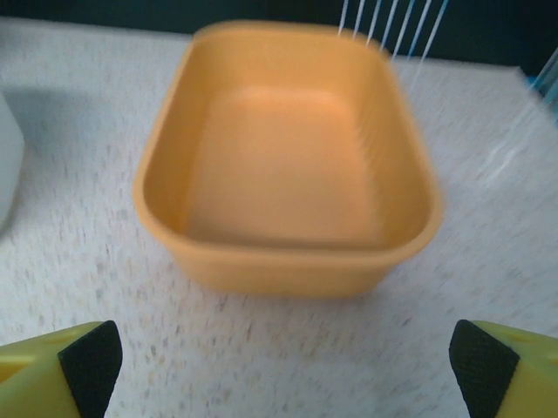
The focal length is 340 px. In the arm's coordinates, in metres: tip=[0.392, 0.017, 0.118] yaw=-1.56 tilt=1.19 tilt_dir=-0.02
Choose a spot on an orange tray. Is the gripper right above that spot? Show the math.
Orange tray: at (289, 166)
Where the gripper would land: (268, 417)
Offset right in the image ≈ 0.012 m
Offset up in the image ≈ 0.180 m
Image right, in the arm's axes = (cos(yaw), sin(yaw)) = (cos(-1.56), sin(-1.56)) = (0.011, -1.000)
Image up, in the arm's axes = (-sin(yaw), cos(yaw)) = (1.000, 0.011)
Move = offset right × image right + offset up × image up = 0.012 × (0.011, -1.000) + 0.180 × (1.000, 0.011) = (0.180, -0.010) m
Goal = tip + move = (0.392, 0.017) + (0.180, -0.010) = (0.572, 0.007) m
Length of the move = √(0.180² + (-0.010)²) = 0.180 m
Lined up (within 0.02 m)? 0.180 ≥ 0.02, so no
